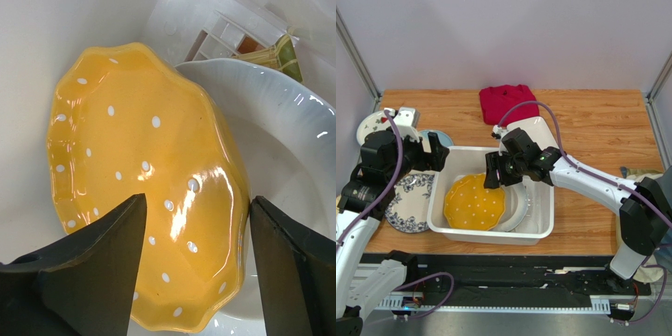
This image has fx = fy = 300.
Would a 9.7 cm advance of the TCP along its approach vector fall short of the yellow scalloped plate at (141, 161)? Answer: No.
How far is the white ribbed plate at (322, 161) in front of your fingers, counting only the gripper's forward direction, in cm? Number only. Answer: 1.7
right of the claw: the yellow scalloped plate at (141, 161)? Answer: No.
State whether the white ribbed plate at (322, 161) appears left or right of the gripper. Answer: right
